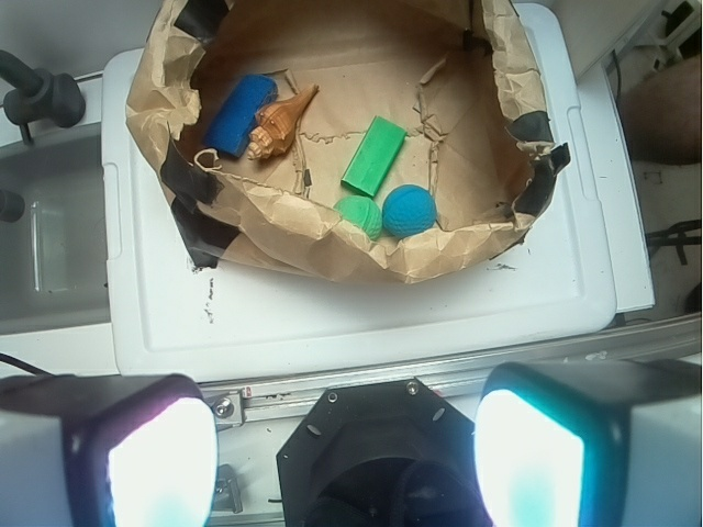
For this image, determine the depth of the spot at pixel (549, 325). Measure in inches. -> Looks like 11.4 in.
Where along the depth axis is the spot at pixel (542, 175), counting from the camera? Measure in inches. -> It's 7.2 in away.
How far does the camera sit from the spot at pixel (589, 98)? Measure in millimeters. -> It's roughly 301 mm from the lens.
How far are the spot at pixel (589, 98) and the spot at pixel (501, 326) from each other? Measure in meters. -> Roughly 0.218 m.
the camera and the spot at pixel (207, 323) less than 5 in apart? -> no
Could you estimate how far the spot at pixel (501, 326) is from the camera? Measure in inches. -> It's 11.4 in away.
